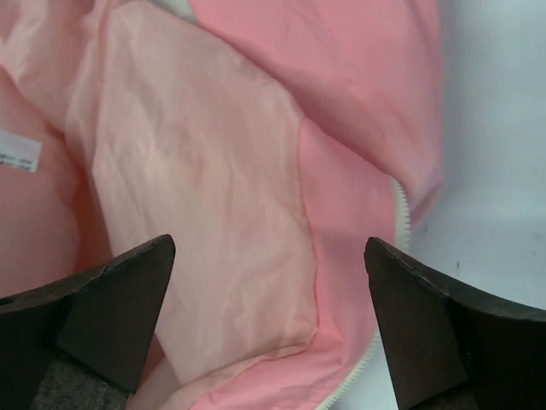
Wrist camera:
Input: How far from the camera would you say the curved zipper teeth at x=401, y=201 is?
Output: ~0.183 m
Input: Should the TCP slide left or right to align with the curved zipper teeth at x=401, y=201?
Output: right
